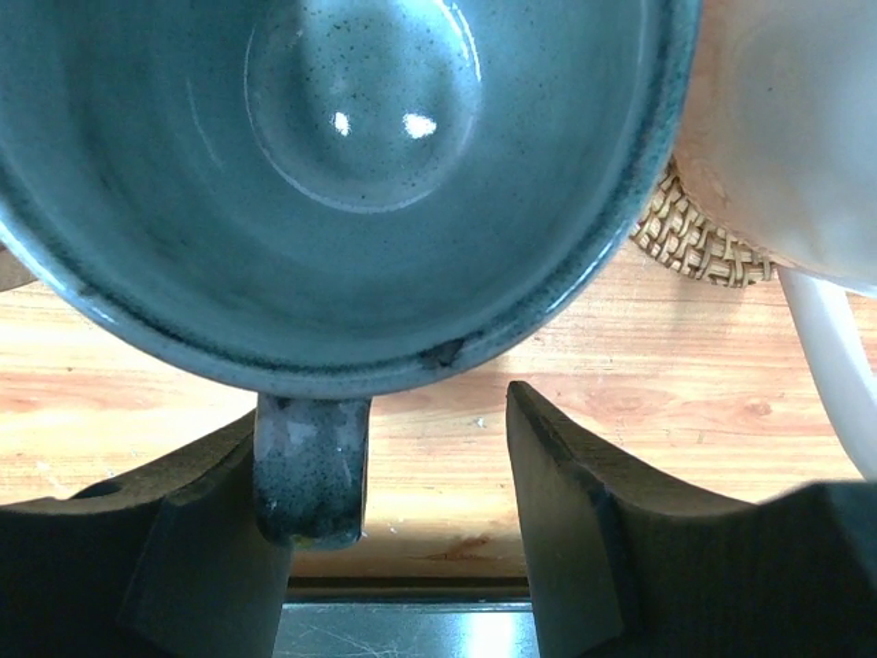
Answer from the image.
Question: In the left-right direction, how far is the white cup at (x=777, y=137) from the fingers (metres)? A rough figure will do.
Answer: 0.07 right

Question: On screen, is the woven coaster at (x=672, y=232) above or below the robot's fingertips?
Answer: Above

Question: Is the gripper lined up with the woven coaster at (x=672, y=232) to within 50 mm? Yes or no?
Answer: No

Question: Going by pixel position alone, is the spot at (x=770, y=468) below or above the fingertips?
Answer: Below

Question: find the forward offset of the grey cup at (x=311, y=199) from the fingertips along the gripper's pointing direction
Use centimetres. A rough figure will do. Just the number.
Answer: 3

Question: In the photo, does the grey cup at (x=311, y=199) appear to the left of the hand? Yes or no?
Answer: Yes

